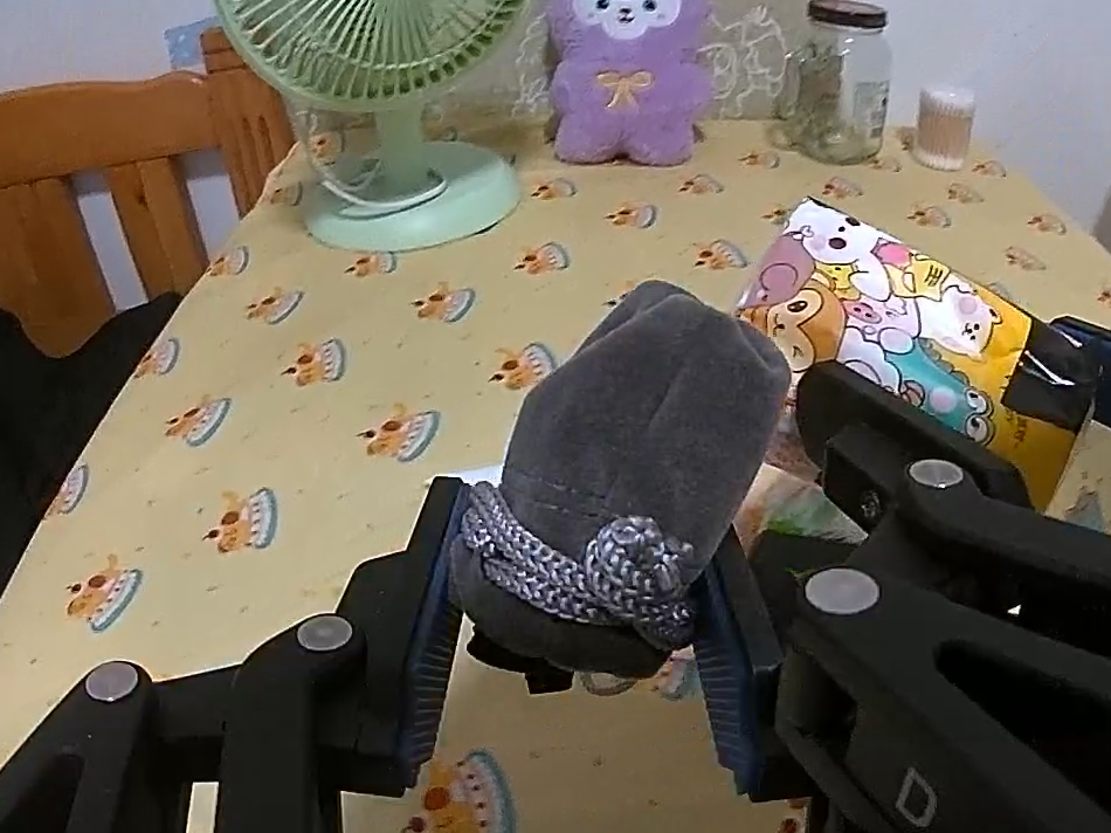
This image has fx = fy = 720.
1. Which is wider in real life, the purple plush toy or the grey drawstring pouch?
purple plush toy
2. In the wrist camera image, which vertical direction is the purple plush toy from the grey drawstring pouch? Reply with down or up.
up
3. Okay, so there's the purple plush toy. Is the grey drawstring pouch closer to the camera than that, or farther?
closer
